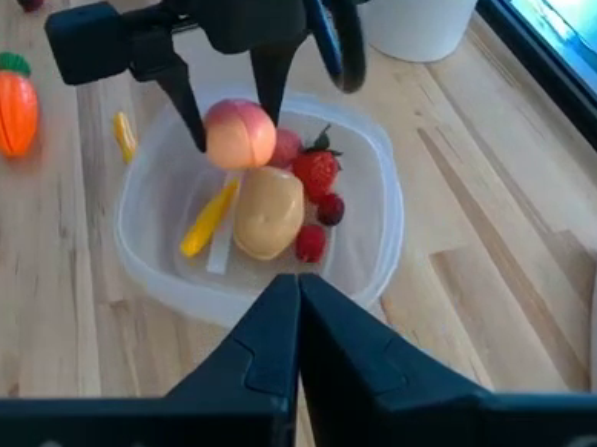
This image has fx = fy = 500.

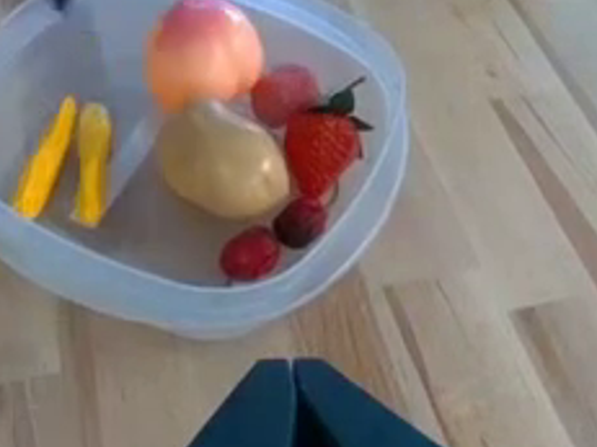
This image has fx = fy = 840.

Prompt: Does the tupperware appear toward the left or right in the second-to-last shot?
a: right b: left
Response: b

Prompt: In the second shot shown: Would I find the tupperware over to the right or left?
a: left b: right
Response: a

